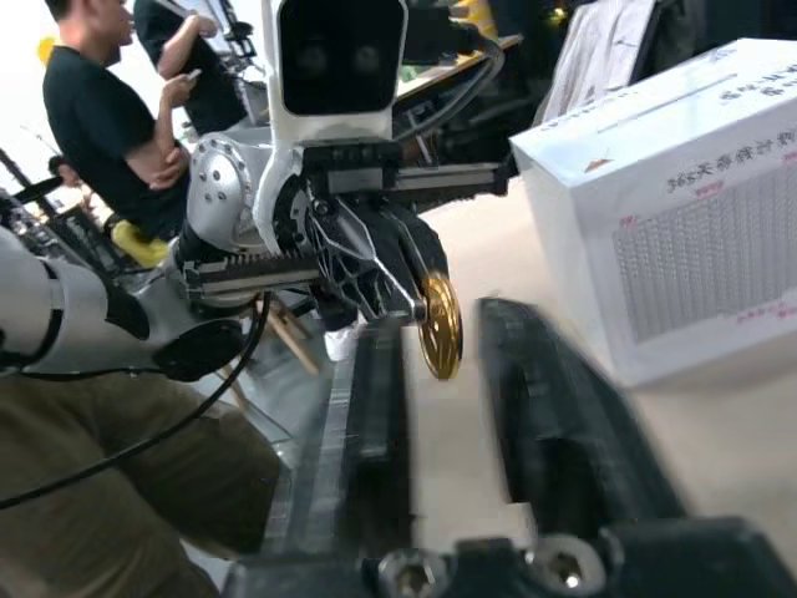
**Please estimate the real-world length of the shiny metal gold coin at (441,330), taking its longest visible dimension. Roughly is fine.**
25 mm

**How far is the matt cardboard white box at (663,186) located from the shiny metal gold coin at (441,330)? Roughly is fine.**
203 mm

**Depth reading at the shiny metal gold coin at (441,330)? Roughly is fine.**
106 mm

